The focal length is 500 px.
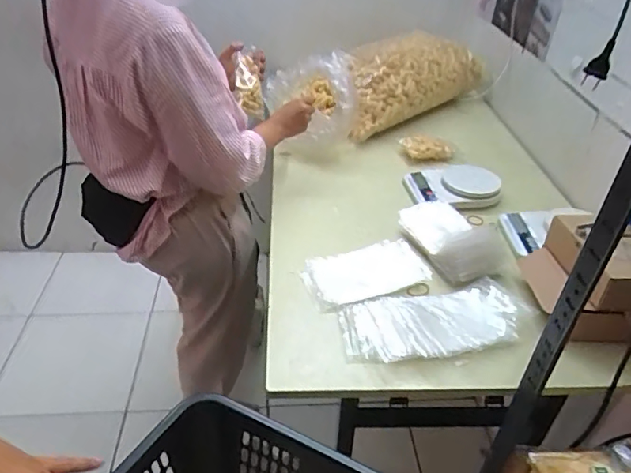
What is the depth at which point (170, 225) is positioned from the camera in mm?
862

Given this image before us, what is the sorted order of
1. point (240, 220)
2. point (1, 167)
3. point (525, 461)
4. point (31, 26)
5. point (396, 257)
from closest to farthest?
point (525, 461) < point (396, 257) < point (240, 220) < point (31, 26) < point (1, 167)

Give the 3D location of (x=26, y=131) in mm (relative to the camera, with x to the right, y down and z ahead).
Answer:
(-866, -315, 1517)

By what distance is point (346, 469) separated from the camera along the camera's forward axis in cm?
51.9

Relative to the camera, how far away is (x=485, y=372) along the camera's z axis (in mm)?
656

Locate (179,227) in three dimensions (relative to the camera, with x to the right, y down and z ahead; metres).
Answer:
(-0.235, -0.015, 0.867)

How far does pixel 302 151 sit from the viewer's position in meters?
1.136

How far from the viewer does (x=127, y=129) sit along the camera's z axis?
728 mm

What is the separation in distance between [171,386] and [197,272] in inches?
36.61

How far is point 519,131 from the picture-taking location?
124.8 cm

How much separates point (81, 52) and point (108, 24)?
0.336 ft

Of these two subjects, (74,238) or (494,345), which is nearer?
(494,345)

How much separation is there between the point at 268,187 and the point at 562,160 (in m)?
0.654

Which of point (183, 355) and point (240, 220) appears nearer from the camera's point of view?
point (240, 220)

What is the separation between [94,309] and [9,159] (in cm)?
56.5

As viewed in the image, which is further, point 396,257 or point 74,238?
point 74,238

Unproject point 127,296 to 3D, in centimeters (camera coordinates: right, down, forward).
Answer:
(-67.5, 21.6, 180.5)

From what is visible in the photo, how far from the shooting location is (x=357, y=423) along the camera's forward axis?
867mm

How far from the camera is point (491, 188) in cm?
99.3

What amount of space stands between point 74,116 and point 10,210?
1.093 meters

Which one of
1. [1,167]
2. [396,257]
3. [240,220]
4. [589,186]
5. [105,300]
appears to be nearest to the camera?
[396,257]

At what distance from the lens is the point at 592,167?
1.024 m

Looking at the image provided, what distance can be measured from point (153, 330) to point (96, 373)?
0.233m
